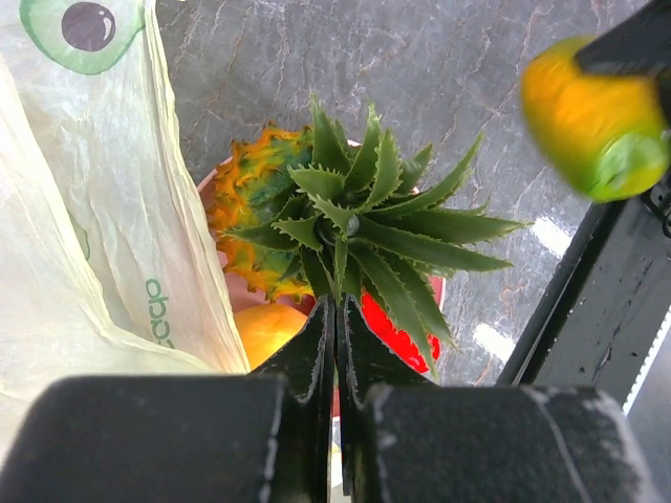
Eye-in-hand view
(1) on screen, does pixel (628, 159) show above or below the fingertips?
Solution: Pixel (628, 159) appears above the fingertips in the picture.
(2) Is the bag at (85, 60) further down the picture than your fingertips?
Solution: No.
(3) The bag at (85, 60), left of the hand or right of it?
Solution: I'd say left.
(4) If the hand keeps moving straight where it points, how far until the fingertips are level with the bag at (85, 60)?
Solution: 0.098 metres forward.
